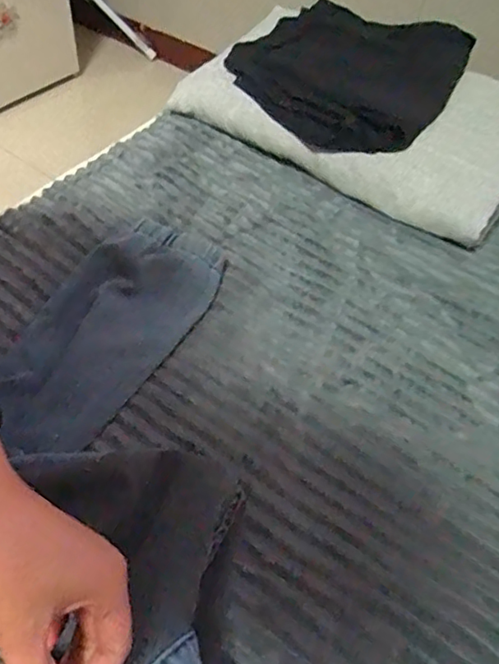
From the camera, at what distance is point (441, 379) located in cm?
59.1

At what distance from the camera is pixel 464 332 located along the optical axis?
62.6 centimetres

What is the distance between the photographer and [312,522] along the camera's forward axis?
489mm

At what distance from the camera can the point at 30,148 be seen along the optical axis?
62.93 inches

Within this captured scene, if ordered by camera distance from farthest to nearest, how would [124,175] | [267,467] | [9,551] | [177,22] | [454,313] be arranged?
[177,22] > [124,175] > [454,313] > [267,467] > [9,551]

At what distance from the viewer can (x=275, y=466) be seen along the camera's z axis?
1.701ft

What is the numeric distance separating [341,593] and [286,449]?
0.126 metres

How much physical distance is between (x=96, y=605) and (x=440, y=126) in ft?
2.267

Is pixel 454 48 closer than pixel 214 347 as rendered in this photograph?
No

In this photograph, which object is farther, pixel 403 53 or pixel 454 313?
pixel 403 53

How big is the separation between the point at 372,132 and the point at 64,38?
52.75 inches

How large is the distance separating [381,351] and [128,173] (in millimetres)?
393

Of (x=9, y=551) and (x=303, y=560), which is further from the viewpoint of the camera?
(x=303, y=560)

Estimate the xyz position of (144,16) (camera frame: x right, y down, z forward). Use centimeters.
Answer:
(-35.0, -105.0, 180.7)

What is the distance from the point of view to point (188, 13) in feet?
5.830

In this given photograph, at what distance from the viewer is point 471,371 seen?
0.600m

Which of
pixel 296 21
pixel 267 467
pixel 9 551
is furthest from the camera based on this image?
pixel 296 21

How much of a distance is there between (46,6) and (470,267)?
148.3cm

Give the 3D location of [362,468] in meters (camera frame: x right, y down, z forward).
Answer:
(0.101, 0.122, 0.526)

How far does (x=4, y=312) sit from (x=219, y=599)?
358 millimetres

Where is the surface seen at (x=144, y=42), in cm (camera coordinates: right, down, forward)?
(-35.6, -98.0, 184.3)

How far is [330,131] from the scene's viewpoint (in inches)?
28.53

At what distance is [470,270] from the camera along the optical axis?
2.245 ft
